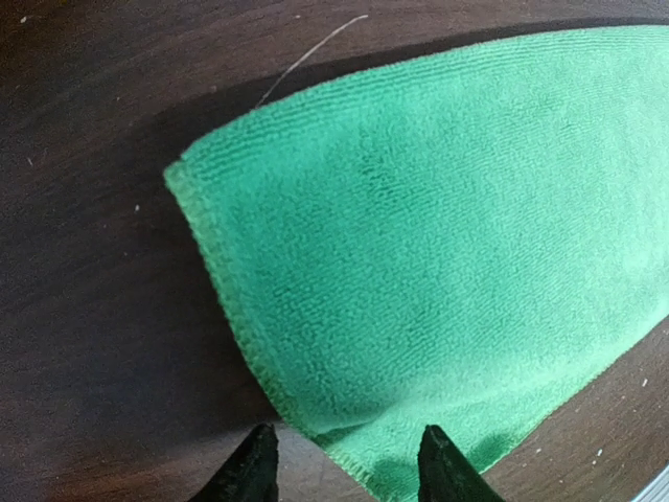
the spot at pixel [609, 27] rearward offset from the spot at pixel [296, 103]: 2.0cm
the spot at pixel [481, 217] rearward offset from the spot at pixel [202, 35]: 2.2cm
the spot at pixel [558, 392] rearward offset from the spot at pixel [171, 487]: 2.4cm
